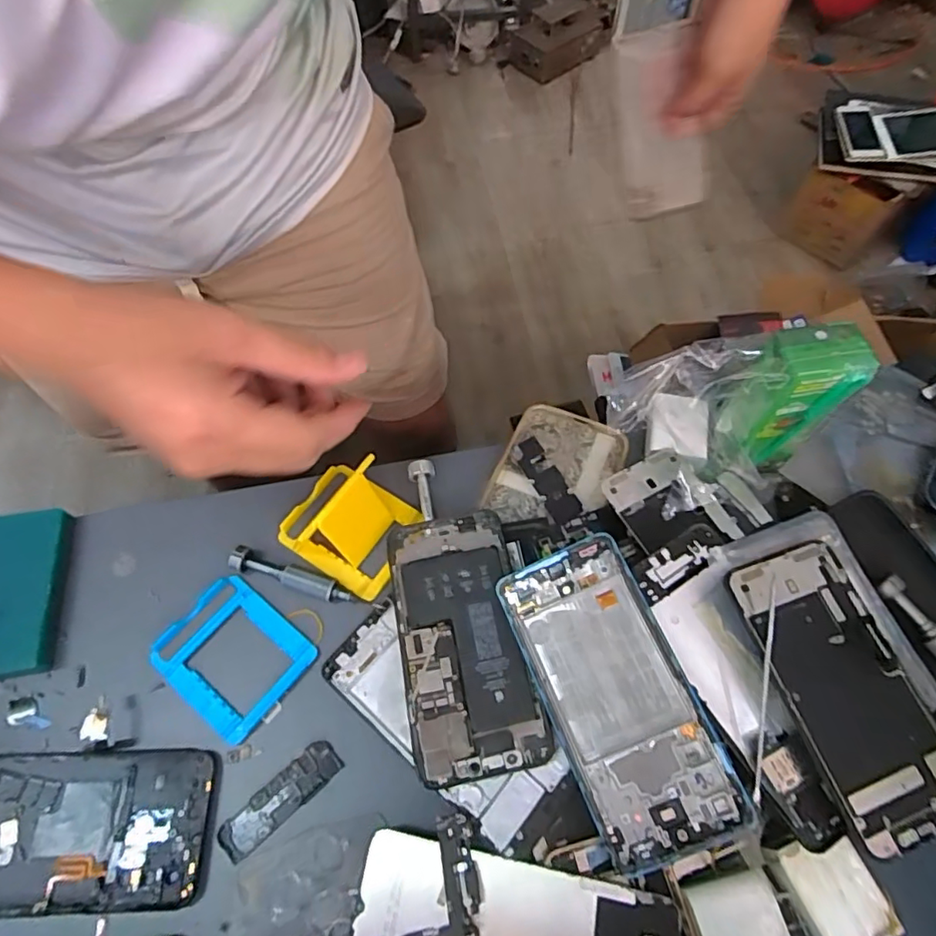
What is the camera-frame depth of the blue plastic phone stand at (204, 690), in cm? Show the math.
Edges: (186, 614), (278, 705)
Physical span across the line of sight: about 8.2 cm
Span in pixels = sqrt((278 - 186)^2 + (705 - 614)^2) = 129 px
Focal length: about 590 px
Distance from the camera = focal length * physical span / span in pixels = 590 * 8.2 / 129 = 37.5 cm
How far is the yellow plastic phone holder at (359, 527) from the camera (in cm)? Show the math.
Edges: (373, 454), (297, 555)
Physical span across the line of sight: about 8.3 cm
Span in pixels = sqrt((373 - 297)^2 + (555 - 454)^2) = 126 px
Distance from the camera = focal length * physical span / span in pixels = 590 * 8.3 / 126 = 38.9 cm
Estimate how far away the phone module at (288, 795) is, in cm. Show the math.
Edges: (223, 850), (334, 750)
Physical span across the line of sight: about 8.5 cm
Span in pixels = sqrt((334 - 223)^2 + (850 - 750)^2) = 149 px
Distance from the camera = focal length * physical span / span in pixels = 590 * 8.5 / 149 = 33.7 cm
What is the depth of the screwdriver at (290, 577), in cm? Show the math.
Edges: (233, 551), (370, 602)
Physical span across the line of sight: about 9.6 cm
Span in pixels = sqrt((370 - 233)^2 + (602 - 551)^2) = 146 px
Distance from the camera = focal length * physical span / span in pixels = 590 * 9.6 / 146 = 38.8 cm
